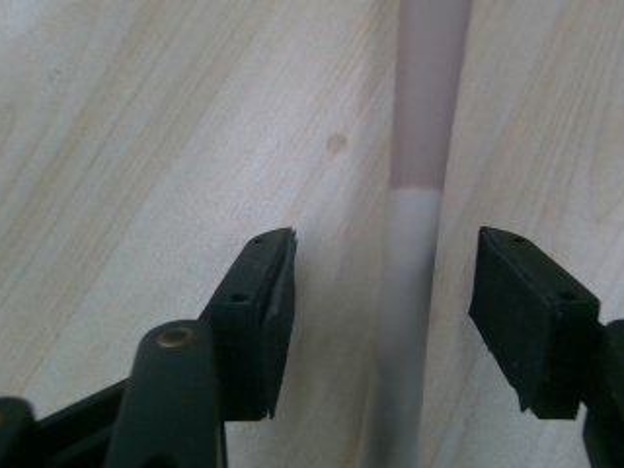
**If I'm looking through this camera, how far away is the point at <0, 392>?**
4.6 in.

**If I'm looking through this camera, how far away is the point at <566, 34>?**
5.3 in.

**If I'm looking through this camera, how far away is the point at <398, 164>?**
5.0 in.

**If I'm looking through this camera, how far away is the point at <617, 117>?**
5.1 in.

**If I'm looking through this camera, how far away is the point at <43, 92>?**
5.1 in.

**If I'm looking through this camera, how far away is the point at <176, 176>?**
5.0 in.

